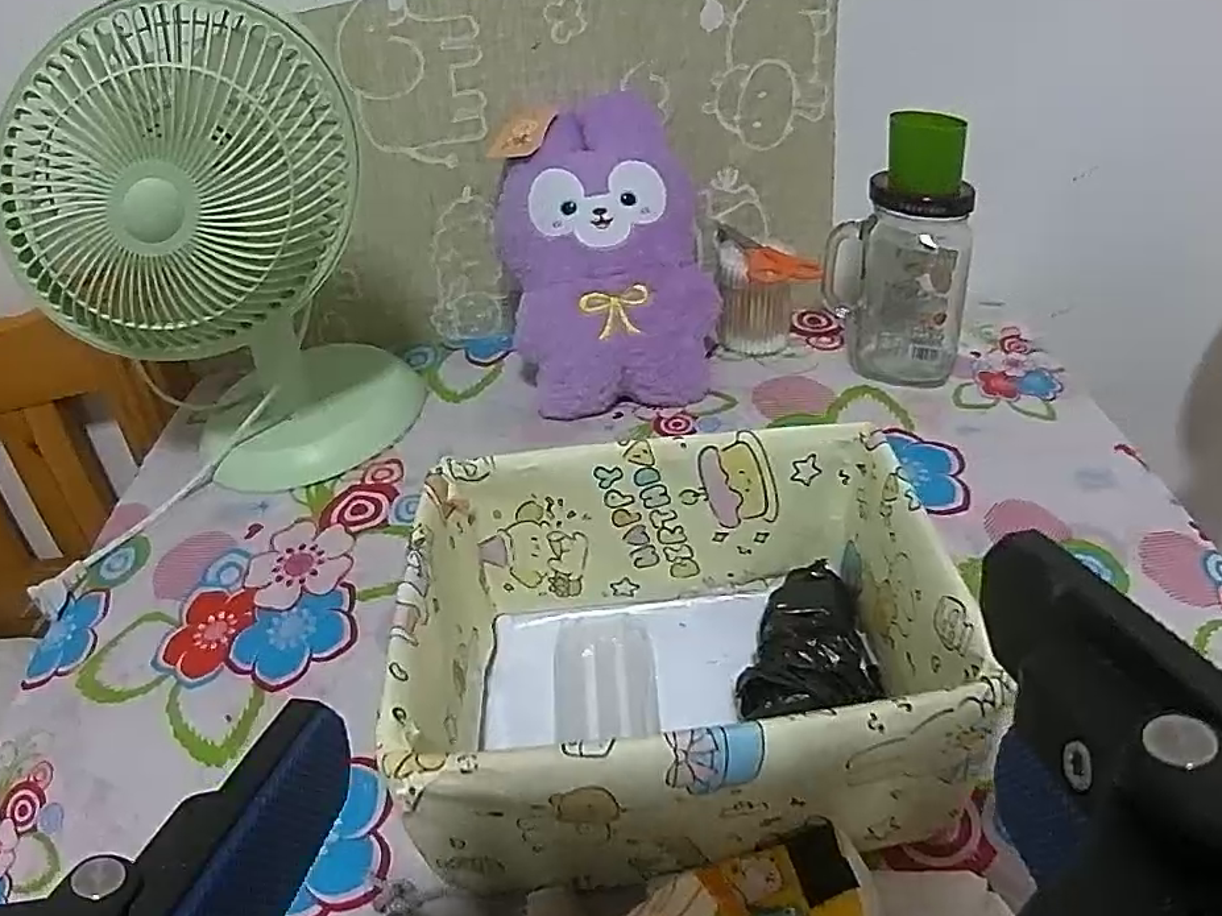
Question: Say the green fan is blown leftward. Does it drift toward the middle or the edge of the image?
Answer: the edge

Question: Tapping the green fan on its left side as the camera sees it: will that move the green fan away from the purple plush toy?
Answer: no

